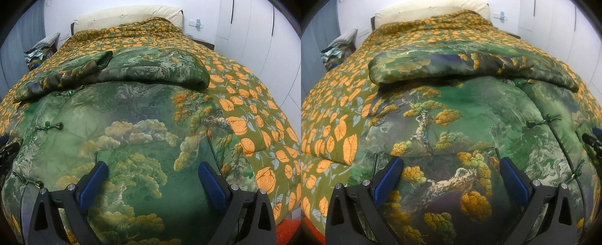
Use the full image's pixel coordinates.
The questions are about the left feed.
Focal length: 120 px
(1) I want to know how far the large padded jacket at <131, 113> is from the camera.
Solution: Approx. 14.1cm
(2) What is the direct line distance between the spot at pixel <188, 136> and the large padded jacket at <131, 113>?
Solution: Approx. 7.3cm
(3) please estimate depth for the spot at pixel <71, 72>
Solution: Approx. 18.7cm
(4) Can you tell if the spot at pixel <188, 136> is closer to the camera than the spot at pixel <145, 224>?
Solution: No
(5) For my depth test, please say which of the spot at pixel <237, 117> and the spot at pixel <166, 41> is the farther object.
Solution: The spot at pixel <166, 41>
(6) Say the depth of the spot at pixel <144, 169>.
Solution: Approx. 9.1cm
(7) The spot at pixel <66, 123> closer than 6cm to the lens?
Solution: No
